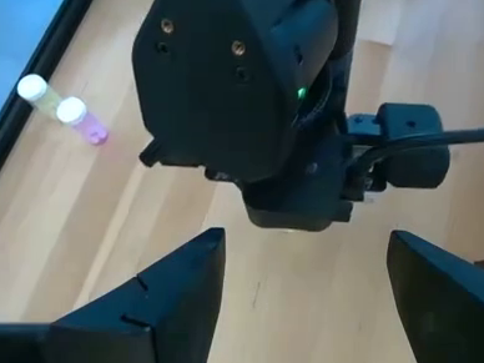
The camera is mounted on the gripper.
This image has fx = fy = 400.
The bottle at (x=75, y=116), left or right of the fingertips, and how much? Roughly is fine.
204 millimetres left

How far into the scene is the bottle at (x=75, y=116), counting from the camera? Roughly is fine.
395 millimetres

